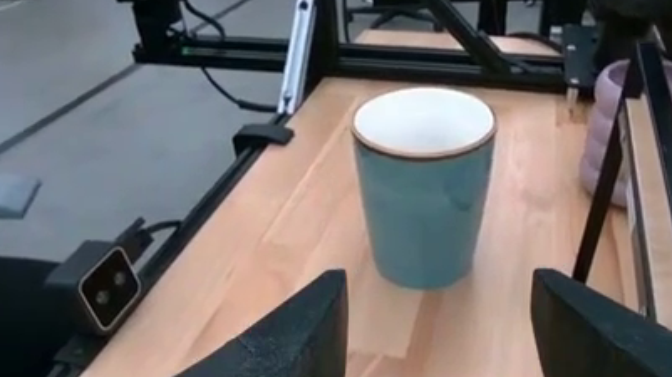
Taking depth into account, the surface at (357,9) and the surface at (448,250) are 0.56 metres apart.
The distance between the lens and the surface at (61,190) is 1.90 metres.
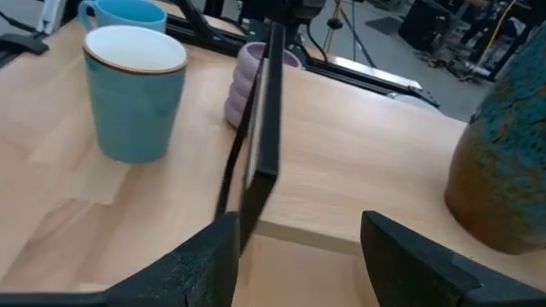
Taking depth into account, the surface at (120,14) and the surface at (430,195) are 0.44 metres apart.
The distance between the lens and the surface at (198,48) is 0.62 metres.
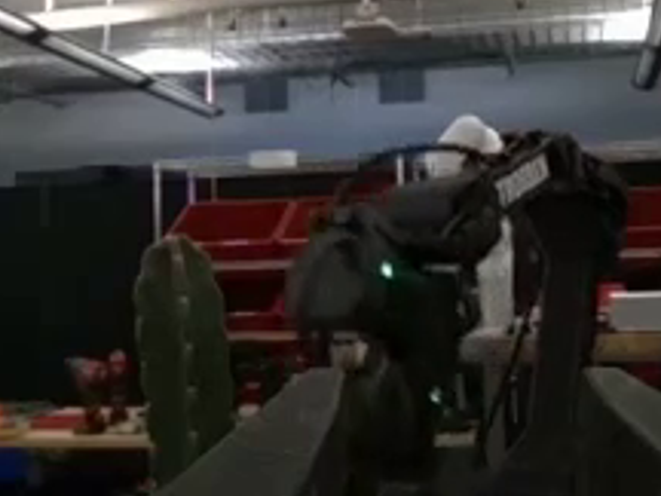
Taking depth into account, the surface at (172,10) and the surface at (224,10) are 0.25 metres apart.
The distance between the lens and the surface at (50,295) is 4.49 metres.
